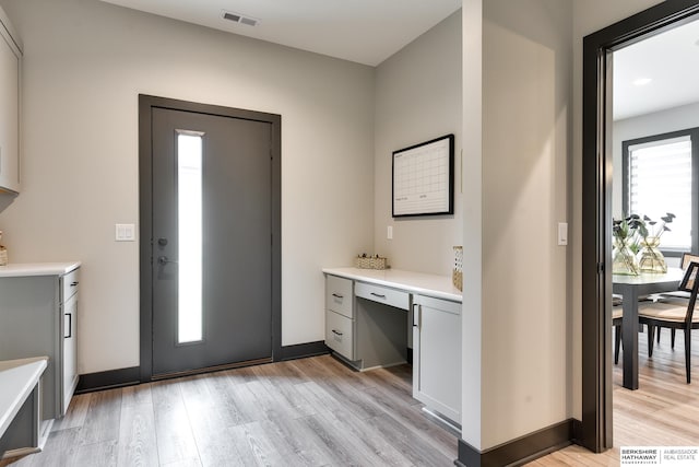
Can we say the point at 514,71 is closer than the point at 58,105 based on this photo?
Yes

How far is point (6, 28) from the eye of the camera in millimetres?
2332

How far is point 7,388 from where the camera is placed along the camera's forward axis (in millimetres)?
1806

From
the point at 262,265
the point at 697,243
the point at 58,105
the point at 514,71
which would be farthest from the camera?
the point at 697,243

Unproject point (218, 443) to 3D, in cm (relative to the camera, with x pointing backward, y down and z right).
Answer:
(-213, 112, -70)

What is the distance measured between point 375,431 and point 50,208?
101 inches

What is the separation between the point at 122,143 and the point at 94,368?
162 centimetres

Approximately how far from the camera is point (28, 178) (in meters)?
2.64

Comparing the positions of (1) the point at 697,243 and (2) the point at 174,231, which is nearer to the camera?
(2) the point at 174,231

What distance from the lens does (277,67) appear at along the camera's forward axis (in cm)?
350

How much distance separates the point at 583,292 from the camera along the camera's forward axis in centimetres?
207

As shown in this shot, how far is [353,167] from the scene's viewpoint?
3.87 m

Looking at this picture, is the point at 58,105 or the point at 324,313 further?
the point at 324,313

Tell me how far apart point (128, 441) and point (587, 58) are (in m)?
3.15

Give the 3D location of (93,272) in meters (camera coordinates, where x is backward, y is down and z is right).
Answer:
(-2.82, 0.28, -1.82)

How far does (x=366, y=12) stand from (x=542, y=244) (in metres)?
2.13

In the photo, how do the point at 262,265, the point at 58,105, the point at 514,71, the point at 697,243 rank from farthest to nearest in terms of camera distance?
the point at 697,243
the point at 262,265
the point at 58,105
the point at 514,71

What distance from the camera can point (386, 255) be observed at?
3.81m

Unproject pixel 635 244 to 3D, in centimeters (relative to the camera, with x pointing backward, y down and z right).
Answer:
(-363, 10, 261)

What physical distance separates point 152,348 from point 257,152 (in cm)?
175

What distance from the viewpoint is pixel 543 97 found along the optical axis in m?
2.04

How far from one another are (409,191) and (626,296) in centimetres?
182

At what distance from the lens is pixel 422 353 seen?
2.46 meters
